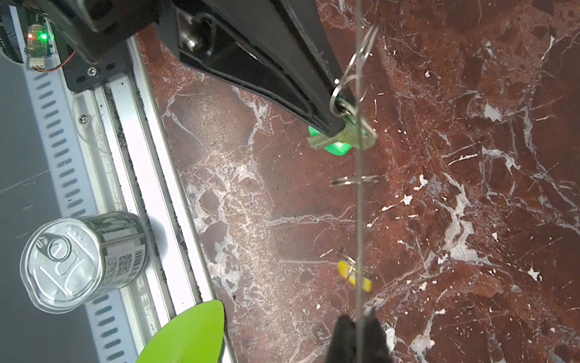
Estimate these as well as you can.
Q: What distance separates the spot at [300, 17] from the camera? Give it in m.
A: approximately 0.122 m
Q: Find the distance between the spot at [289, 27] and the camera. Give it in m.
A: approximately 0.126 m
Q: How much distance separates the camera from the spot at [420, 362]? Give it in m.
A: approximately 0.348 m
Q: Which is the far one, the spot at [32, 101] or the spot at [454, 300]?
A: the spot at [32, 101]
Q: Find the depth of the spot at [52, 157]. Give it in m.
A: approximately 0.435 m
Q: Estimate depth: the spot at [262, 191]. Give it in m.
A: approximately 0.384 m
